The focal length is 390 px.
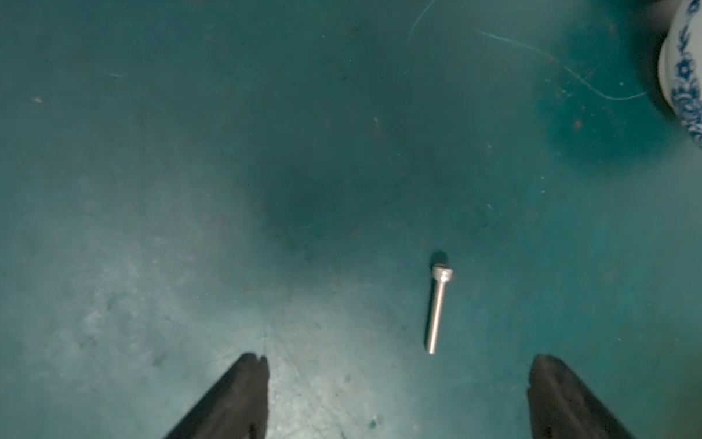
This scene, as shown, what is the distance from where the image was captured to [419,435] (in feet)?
0.577

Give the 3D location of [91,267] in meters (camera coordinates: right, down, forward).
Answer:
(-0.085, 0.013, 0.146)

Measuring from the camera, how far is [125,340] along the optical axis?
151 mm

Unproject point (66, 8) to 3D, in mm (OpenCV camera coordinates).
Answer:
(-94, -66, 134)

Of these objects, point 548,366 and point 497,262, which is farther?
point 497,262

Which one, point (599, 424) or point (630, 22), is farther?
point (630, 22)

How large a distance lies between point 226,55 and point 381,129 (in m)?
0.063

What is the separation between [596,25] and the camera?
0.167m

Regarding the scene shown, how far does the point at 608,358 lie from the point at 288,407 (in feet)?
0.501

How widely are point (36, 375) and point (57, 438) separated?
2.1 cm

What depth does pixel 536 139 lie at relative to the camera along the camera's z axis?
0.169 metres

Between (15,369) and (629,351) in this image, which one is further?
(629,351)

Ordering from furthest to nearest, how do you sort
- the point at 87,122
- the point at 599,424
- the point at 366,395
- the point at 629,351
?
the point at 629,351, the point at 366,395, the point at 87,122, the point at 599,424

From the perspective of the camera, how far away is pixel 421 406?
17.4cm

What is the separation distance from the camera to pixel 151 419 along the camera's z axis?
0.513 feet

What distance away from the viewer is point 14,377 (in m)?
0.148

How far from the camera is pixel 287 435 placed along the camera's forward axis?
0.166 meters

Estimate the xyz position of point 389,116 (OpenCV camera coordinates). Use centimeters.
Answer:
(1.6, -4.0, 15.6)

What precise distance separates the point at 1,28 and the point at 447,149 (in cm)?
15.8

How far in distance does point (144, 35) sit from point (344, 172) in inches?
3.27

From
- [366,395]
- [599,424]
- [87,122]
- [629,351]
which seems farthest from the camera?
[629,351]

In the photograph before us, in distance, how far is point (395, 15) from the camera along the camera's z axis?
15.1 centimetres

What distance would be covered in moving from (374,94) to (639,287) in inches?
6.45
